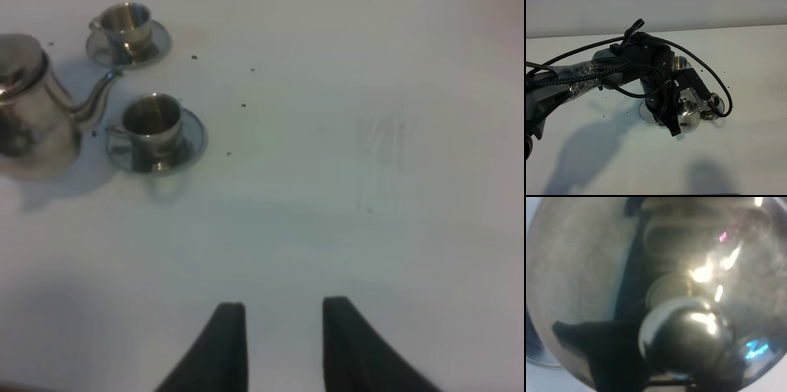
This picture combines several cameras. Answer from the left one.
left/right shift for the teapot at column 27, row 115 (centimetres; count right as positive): -16.7
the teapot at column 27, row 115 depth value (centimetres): 37.0
